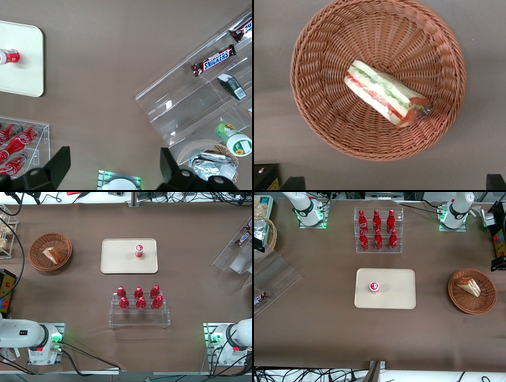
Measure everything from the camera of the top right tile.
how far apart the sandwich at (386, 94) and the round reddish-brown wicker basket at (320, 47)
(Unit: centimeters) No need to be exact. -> It comes to 16 centimeters.
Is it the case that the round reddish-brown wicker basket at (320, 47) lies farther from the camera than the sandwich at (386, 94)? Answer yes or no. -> Yes
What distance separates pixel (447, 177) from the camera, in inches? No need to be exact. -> The camera is 24 inches from pixel (447, 177).
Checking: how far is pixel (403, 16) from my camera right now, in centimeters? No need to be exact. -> 52 centimeters from the camera.
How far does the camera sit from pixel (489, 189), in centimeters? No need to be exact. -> Close to 14 centimeters.
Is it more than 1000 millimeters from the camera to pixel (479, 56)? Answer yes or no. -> No
